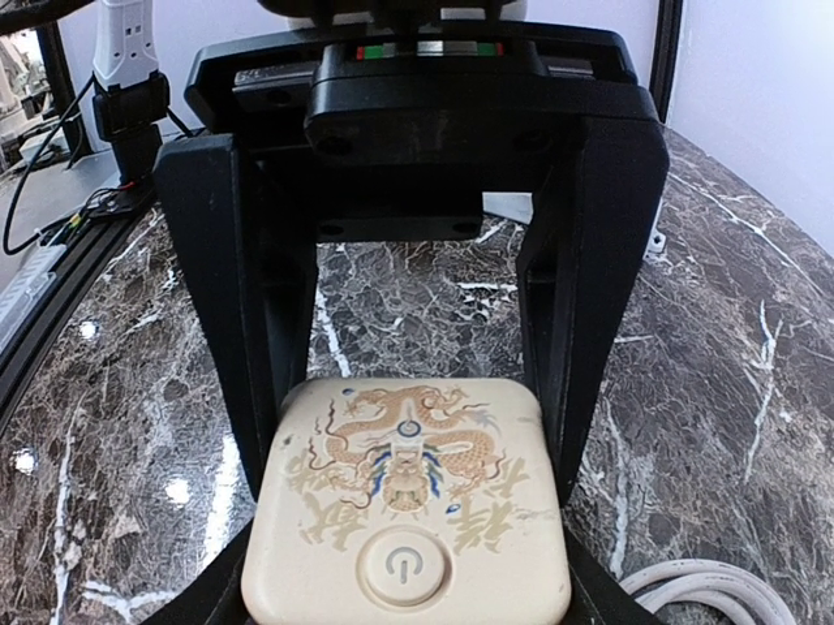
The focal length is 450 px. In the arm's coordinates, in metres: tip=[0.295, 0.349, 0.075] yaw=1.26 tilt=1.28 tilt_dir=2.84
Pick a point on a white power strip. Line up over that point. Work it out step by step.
White power strip: at (35, 276)
Spot straight below the gripper: (406, 540)
Error right in the picture ≈ -0.360 m
Error up in the picture ≈ 0.232 m
Picture right, in the arm's axes = (cos(yaw), sin(yaw)) = (cos(1.26), sin(1.26)) = (0.306, 0.952)
Picture up, in the arm's axes = (-sin(yaw), cos(yaw)) = (-0.952, 0.306)
Move = error right × picture right + error up × picture up = -0.360 × (0.306, 0.952) + 0.232 × (-0.952, 0.306) = (-0.331, -0.272) m
New position = tip + move = (0.295, 0.349) + (-0.331, -0.272) = (-0.036, 0.077) m
Distance to move = √((-0.331)² + (-0.272)²) = 0.428 m
Already lined up (within 0.02 m)? 0.428 ≥ 0.02, so no
